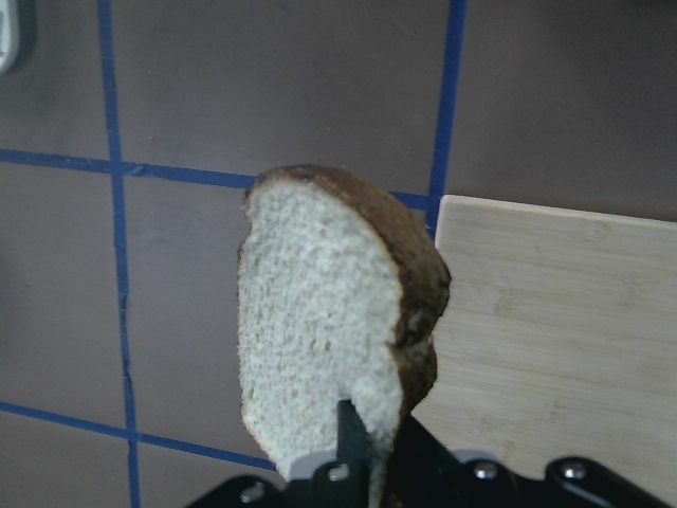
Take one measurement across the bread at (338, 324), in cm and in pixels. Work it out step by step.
Physical size ≈ 8.7 cm
Edge pixels: (326, 451), (354, 175)
Size in pixels = sqrt((354 - 326)^2 + (451 - 175)^2) = 277 px
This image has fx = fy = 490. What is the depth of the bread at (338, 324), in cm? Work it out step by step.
Distance from the camera = focal length * physical size / size in pixels = 490 * 8.7 / 277 = 15.4 cm
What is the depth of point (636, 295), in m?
0.30
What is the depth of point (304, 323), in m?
0.15
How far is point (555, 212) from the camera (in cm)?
30.0
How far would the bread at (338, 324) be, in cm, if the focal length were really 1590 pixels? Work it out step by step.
Distance from the camera = focal length * physical size / size in pixels = 1590 * 8.7 / 277 = 49.9 cm
